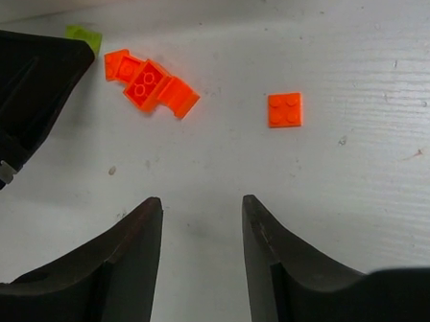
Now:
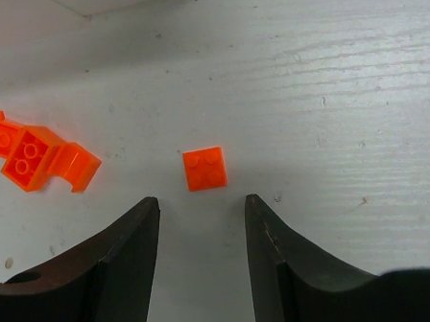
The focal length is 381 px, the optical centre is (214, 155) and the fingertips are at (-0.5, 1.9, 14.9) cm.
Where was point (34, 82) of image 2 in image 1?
[157, 29]
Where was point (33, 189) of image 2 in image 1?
[144, 109]
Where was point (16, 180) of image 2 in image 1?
[133, 100]
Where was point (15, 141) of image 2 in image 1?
[137, 71]
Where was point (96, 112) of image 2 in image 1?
[202, 57]
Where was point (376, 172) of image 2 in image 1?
out of view
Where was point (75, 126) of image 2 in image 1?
[184, 66]
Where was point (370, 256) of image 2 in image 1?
[417, 200]
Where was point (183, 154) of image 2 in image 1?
[268, 96]
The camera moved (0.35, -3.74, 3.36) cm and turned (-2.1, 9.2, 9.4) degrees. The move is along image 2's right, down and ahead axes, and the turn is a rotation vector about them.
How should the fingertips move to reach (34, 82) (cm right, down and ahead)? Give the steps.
In image 1: (157, 29)
Lens distortion: small
Corrected for the turn = (157, 29) rotated by (2.1, -9.2, -9.4) degrees = (69, 24)
Disparity in y = 24 - 82 = -58 px
Pixels from centre = 24 - 155 = -131 px
Depth = (focal length * move down - pixels from centre * move ahead) / disparity = (381 * (-3.74) - (-131) * 3.36) / (-58) = (-1424.94 - (-440.16)) / (-58) = -984.78 / (-58) = 17.0 cm
Right of the camera = (x - centre x) * depth / focal length = (34 - 214) * 17.0 / 381 = -8.0 cm
Down from the camera = (y - centre y) * depth / focal length = (82 - 155) * 17.0 / 381 = -3.3 cm
Offset = (right, down, depth) - fingertips = (-8.0, -3.3, 17.0) - (-0.5, 1.9, 14.9) = (-7.5, -5.2, 2.1) cm
Between the fingers? no
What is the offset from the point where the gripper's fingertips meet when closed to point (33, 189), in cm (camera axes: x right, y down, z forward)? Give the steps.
In image 1: (144, 109)
Lens distortion: small
Corrected for the turn = (144, 109) rotated by (2.1, -9.2, -9.4) degrees = (70, 110)
Disparity in y = 110 - 189 = -79 px
Pixels from centre = 110 - 155 = -45 px
Depth = (focal length * move down - pixels from centre * move ahead) / disparity = (381 * (-3.74) - (-45) * 3.36) / (-79) = (-1424.94 - (-151.2)) / (-79) = -1273.74 / (-79) = 16.1 cm
Right of the camera ~ -7.8 cm
Down from the camera ~ 1.5 cm
Offset = (right, down, depth) - fingertips = (-7.8, 1.5, 16.1) - (-0.5, 1.9, 14.9) = (-7.3, -0.4, 1.2) cm
Between the fingers? no
